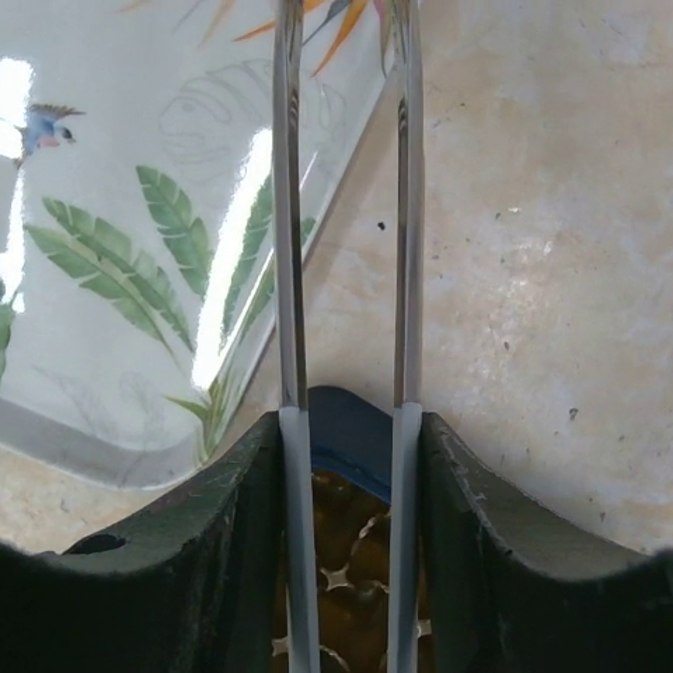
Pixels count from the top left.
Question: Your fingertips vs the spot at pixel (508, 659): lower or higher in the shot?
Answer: higher

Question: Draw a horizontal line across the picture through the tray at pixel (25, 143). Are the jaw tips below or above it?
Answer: below

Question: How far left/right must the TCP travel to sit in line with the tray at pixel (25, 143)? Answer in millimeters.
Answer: 125 millimeters to the left

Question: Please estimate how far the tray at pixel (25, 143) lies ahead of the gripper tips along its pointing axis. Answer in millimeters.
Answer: 122 millimeters

